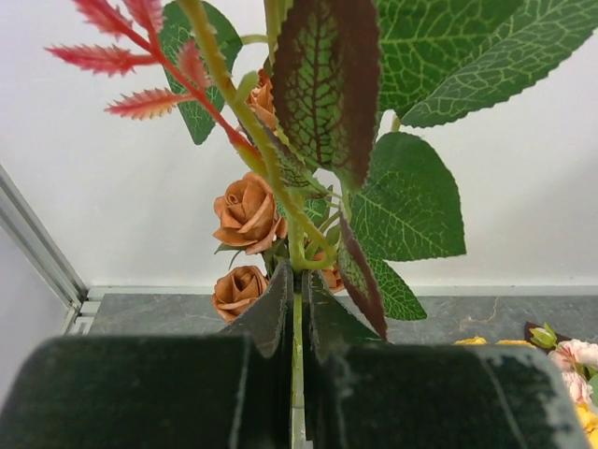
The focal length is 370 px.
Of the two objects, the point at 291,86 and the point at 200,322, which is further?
the point at 200,322

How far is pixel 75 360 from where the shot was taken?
0.033 metres

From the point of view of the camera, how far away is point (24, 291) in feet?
1.753

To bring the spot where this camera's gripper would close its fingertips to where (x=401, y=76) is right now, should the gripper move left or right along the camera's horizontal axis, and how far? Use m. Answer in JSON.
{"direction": "right", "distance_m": 0.023}

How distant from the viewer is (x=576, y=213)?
549mm

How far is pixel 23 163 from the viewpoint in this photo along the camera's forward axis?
18.05 inches

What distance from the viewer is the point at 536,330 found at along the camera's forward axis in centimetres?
56.5

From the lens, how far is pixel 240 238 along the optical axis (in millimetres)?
227

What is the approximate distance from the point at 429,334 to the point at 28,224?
24.56 inches

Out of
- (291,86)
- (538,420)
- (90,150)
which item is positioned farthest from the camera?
(90,150)

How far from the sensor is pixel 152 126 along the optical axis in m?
0.431

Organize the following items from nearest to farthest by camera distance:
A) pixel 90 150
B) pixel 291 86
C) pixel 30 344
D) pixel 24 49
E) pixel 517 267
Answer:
1. pixel 291 86
2. pixel 24 49
3. pixel 90 150
4. pixel 30 344
5. pixel 517 267

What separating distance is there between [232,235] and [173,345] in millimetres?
195

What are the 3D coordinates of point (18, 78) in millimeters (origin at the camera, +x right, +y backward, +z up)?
(-304, -385, 158)

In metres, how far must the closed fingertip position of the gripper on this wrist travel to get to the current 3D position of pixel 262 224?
0.079

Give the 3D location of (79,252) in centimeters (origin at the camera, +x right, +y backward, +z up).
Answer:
(-36.0, -58.2, -4.1)

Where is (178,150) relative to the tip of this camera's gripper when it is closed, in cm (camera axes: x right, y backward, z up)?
(-15.5, -30.6, 11.4)

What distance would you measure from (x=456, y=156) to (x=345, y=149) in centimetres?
44.1

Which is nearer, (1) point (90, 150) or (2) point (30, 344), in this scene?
(1) point (90, 150)

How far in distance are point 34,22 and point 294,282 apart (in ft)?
1.316

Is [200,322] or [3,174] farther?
[200,322]

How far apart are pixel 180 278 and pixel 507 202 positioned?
0.538 m

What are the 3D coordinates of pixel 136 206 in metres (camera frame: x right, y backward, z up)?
(-0.238, -0.518, 0.029)

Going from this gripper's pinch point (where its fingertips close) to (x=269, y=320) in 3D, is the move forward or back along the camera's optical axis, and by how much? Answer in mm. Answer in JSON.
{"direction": "back", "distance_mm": 60}

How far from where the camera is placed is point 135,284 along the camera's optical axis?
642 mm

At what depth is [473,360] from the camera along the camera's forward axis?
0.033m

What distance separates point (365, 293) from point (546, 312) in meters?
0.665
